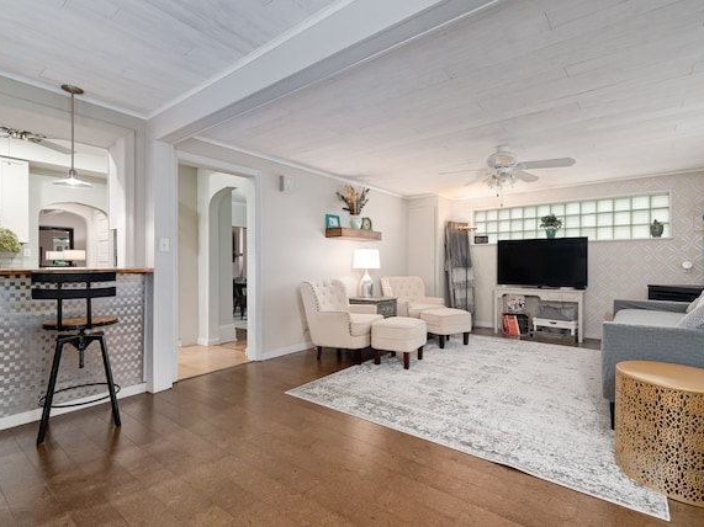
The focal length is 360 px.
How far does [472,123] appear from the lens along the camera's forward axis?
324 cm

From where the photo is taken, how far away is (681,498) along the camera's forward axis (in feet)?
5.42

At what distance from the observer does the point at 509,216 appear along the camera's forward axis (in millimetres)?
6377

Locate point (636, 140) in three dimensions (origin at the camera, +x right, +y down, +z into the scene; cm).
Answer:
(293, -126, 362)

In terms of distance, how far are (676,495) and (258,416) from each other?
95.3 inches

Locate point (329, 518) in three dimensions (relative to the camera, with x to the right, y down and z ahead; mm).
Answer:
(-95, 1112, 1563)

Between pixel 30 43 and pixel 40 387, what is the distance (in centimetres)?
226

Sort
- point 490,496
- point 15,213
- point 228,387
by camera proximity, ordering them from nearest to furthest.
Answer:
point 490,496 < point 228,387 < point 15,213

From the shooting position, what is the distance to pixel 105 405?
2894 mm

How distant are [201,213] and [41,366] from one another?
2838 mm

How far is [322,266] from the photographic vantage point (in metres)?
4.96

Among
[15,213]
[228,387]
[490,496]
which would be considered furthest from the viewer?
[15,213]

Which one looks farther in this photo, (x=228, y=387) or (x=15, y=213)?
(x=15, y=213)

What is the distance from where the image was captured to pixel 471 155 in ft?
13.8

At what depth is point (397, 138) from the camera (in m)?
3.67

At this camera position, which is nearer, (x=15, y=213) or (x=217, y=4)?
(x=217, y=4)

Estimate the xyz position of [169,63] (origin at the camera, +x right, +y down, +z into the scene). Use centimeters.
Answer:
(-118, -130, 236)

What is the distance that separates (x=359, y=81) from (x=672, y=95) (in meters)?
2.36

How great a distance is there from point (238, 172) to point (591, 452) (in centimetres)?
393

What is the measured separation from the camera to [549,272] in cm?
548

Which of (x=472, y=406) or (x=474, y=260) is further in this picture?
(x=474, y=260)

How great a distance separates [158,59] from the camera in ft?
7.59

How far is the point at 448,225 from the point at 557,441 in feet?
15.1
